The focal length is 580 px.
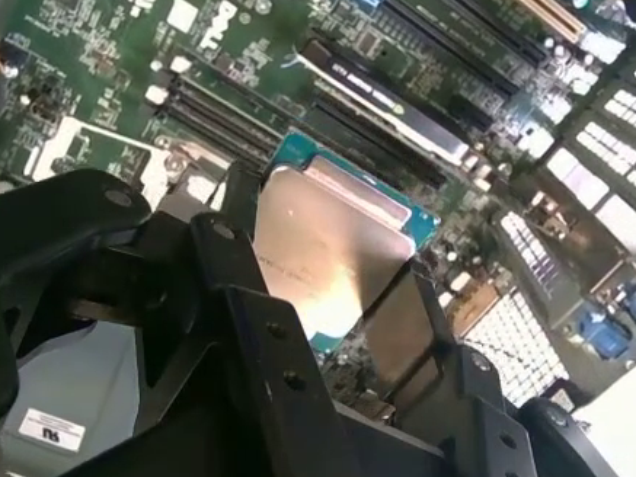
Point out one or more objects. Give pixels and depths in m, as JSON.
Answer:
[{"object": "board", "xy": [120, 0], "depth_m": 0.296}, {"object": "cpu", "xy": [331, 242], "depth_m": 0.143}]

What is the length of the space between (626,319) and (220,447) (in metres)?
0.231

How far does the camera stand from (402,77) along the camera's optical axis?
316 millimetres

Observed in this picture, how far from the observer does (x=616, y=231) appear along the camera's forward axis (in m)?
0.261

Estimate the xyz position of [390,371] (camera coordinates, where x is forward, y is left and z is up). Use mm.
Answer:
(134, -17, -31)

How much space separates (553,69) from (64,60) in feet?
0.863

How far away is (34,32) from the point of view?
302 mm

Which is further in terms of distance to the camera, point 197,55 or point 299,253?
point 197,55

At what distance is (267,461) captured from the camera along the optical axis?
6.5cm

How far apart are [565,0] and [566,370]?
0.599ft

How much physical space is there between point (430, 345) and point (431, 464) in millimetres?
41

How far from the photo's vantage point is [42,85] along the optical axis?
0.310 meters

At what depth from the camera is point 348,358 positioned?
16.13 inches

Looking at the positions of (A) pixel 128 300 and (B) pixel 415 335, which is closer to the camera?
(A) pixel 128 300

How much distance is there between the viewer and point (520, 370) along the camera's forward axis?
29.5cm

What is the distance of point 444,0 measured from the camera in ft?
0.976

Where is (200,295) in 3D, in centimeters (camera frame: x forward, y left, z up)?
(9.4, 1.9, -1.0)

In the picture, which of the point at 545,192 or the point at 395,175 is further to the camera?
the point at 395,175
